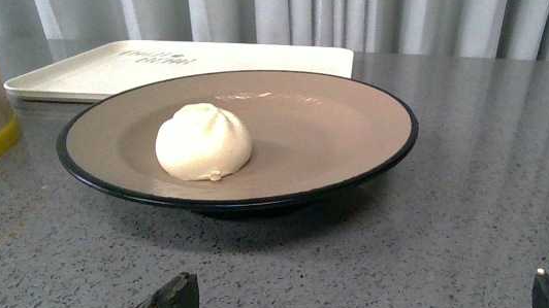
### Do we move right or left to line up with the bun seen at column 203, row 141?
Left

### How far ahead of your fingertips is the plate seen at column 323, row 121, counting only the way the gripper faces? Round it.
Approx. 23cm

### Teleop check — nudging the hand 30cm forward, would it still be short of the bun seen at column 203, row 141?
No

